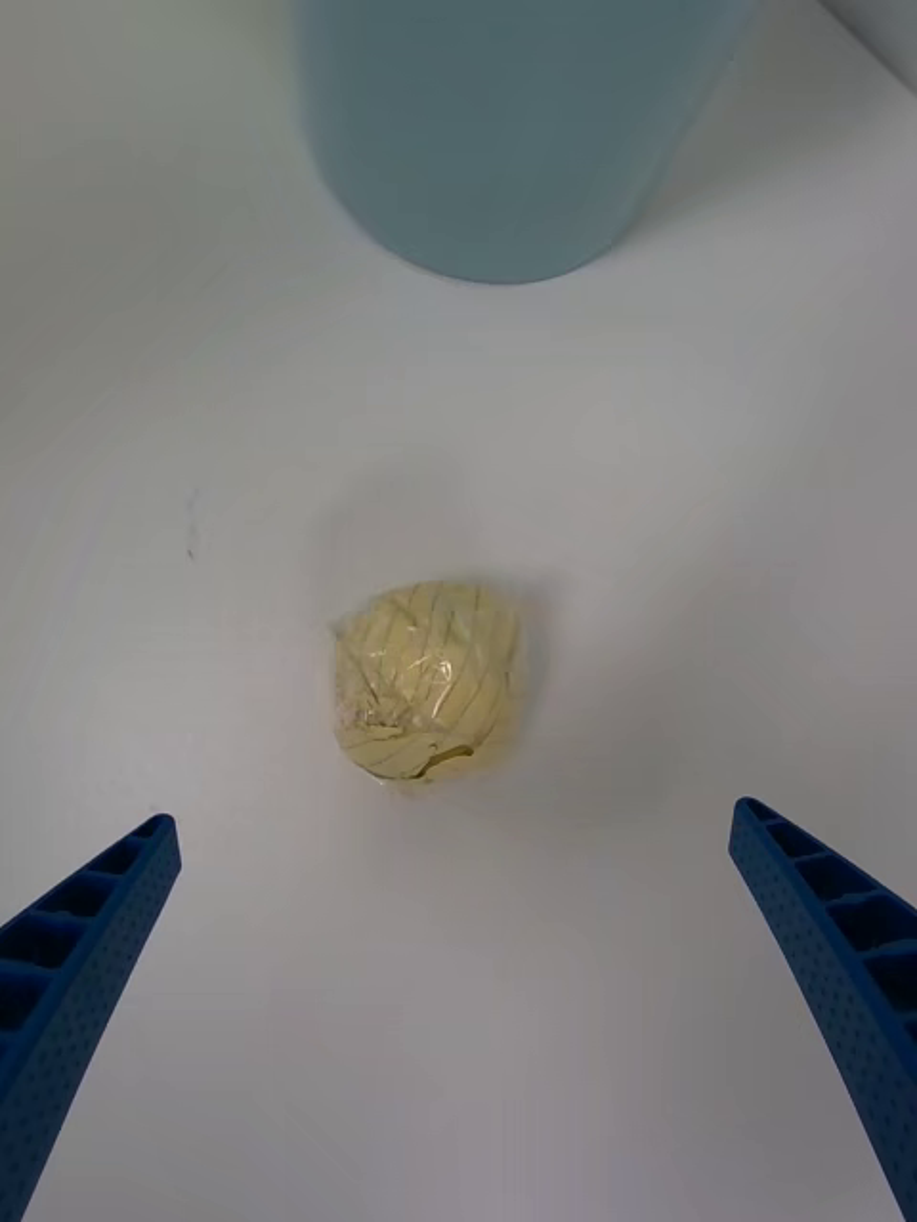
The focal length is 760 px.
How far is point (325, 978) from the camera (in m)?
0.27
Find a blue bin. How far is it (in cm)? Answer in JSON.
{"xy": [507, 132], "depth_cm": 21.2}
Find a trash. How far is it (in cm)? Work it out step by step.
Location: (428, 680)
Edge pixels: (432, 583), (432, 781)
Size in the image = 781 - 583 = 198 px
Physical size ~ 6.3 cm
Distance = focal length * physical size / size in the image = 760 * 6.3 / 198 = 24.2 cm
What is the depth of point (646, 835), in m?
0.28
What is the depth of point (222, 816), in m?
0.27
